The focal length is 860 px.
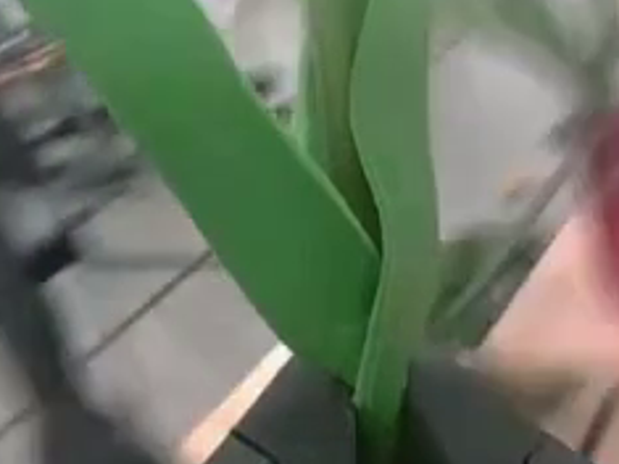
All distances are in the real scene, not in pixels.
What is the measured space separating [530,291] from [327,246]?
0.477 m

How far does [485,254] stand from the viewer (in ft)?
2.128

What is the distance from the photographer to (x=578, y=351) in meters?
0.478

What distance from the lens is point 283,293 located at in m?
0.094

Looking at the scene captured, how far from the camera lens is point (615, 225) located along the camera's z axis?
1.584 ft

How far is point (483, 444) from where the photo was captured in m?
0.074

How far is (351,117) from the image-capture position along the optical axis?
9.4 centimetres

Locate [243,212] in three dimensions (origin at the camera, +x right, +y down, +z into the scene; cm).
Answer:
(-0.7, -0.2, 9.2)

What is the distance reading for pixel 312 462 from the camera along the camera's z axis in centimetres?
7.0

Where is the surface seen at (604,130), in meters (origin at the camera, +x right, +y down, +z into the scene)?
(0.159, -0.055, 0.466)

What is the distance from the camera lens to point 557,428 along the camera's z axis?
643 millimetres

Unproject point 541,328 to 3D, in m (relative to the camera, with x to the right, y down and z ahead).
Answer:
(0.136, 0.056, 0.510)

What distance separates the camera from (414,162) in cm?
9.5
